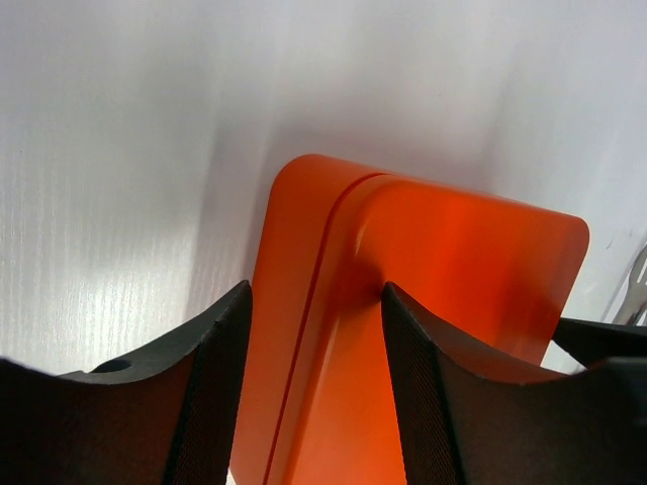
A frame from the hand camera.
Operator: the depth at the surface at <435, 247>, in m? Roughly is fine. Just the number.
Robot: 0.16
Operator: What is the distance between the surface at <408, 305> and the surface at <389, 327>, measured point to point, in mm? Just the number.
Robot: 20
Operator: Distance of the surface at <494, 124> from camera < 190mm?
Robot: no
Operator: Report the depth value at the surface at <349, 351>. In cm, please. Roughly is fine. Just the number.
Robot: 15
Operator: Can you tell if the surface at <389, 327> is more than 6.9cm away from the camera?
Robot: yes
